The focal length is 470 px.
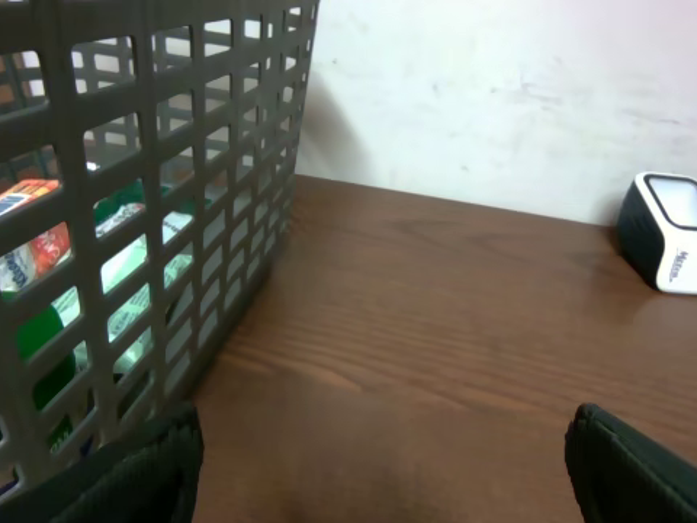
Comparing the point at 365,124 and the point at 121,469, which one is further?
the point at 365,124

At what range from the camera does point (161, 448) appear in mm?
83

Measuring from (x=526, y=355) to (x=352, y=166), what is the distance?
346 millimetres

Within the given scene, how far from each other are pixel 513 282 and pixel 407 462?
23.7 centimetres

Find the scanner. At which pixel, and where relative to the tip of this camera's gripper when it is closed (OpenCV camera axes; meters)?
[680,231], offset (0.319, -0.063, 0.341)

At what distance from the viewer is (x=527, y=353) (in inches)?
14.27

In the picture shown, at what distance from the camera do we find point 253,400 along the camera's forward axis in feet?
0.995

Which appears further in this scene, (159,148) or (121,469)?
(159,148)

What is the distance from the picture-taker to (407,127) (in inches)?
22.43

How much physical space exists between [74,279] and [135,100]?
6.1 centimetres

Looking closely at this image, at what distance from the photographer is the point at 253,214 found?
1.102 feet

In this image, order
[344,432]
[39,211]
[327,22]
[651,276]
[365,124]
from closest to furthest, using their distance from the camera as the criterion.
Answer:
1. [39,211]
2. [344,432]
3. [651,276]
4. [327,22]
5. [365,124]

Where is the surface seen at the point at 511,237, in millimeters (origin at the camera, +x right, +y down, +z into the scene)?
(188, -28, 531)

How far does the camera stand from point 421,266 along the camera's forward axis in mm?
460

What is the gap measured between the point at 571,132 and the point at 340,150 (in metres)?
0.279

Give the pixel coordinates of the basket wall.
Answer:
(174, 189)

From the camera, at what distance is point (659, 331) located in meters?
0.400

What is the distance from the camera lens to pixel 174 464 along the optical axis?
87mm

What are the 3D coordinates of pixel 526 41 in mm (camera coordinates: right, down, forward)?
(192, -237, 493)
